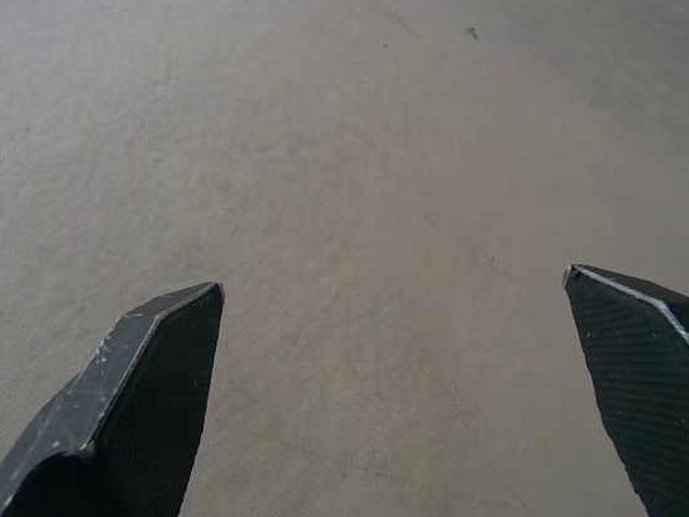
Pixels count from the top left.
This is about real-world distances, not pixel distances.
Now find how far the spot at pixel <196, 161> is from the spot at pixel <355, 482>.
~0.108 metres
Could you estimate how far the spot at pixel <355, 482> is from the camera?
~0.118 metres
Give the depth of the spot at pixel <196, 161> relative to the camera.
~0.162 metres
